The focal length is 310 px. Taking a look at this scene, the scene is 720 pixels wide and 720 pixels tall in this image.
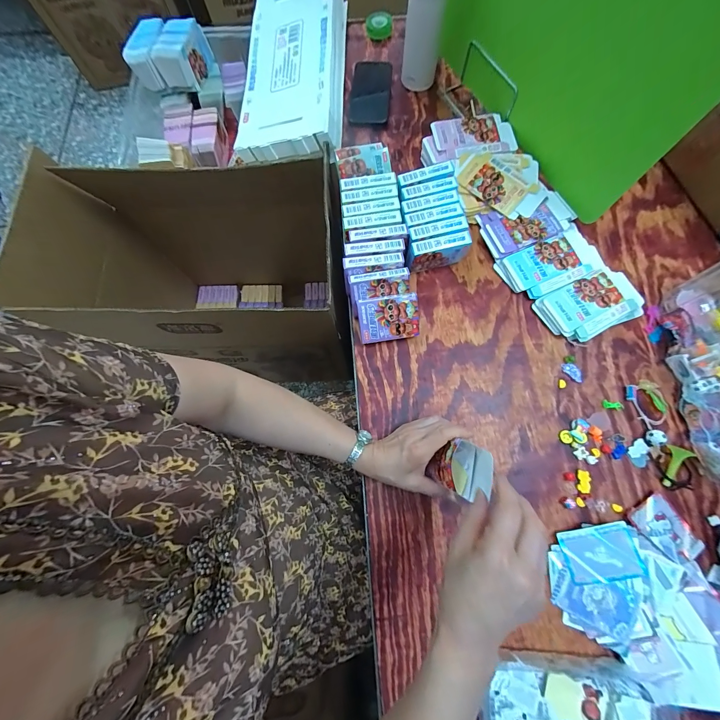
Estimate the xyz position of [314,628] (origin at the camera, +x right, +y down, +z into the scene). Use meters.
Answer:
(-0.056, 0.331, 0.383)

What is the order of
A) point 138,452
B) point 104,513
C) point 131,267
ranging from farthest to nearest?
point 131,267 > point 138,452 > point 104,513

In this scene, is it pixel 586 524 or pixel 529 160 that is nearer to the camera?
pixel 586 524

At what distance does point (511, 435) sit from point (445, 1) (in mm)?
732

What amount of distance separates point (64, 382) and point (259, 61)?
0.780 meters

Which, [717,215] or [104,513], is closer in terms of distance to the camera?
[104,513]

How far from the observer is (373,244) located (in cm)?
47.6

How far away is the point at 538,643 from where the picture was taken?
399 millimetres

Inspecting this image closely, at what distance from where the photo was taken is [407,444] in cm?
39.3

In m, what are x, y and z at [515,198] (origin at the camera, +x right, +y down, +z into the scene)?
(0.272, -0.283, 0.543)

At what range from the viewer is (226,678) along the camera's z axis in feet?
0.629

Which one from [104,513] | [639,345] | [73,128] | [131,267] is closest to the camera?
[104,513]

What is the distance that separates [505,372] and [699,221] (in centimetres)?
47.1

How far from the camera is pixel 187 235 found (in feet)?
2.430

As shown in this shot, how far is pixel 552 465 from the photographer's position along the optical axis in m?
0.457

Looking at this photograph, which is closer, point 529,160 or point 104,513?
point 104,513

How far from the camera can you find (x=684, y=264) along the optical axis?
538 millimetres

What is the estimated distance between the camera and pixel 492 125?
57.3cm

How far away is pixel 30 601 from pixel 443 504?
16.57 inches

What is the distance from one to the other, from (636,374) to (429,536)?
410mm

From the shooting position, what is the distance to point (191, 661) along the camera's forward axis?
181mm

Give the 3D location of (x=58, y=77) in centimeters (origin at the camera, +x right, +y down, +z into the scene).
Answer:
(-154.1, -144.1, 158.7)

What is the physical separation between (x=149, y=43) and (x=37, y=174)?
0.381 metres
